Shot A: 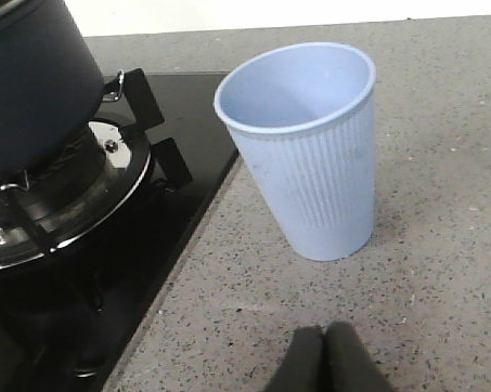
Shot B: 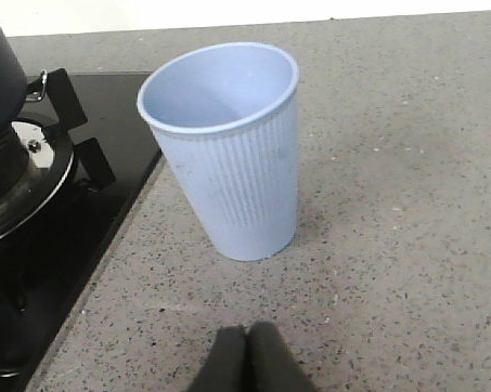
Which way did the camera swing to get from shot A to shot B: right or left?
right
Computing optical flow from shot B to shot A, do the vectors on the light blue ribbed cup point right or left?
right
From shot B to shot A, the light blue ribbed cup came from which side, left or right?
left
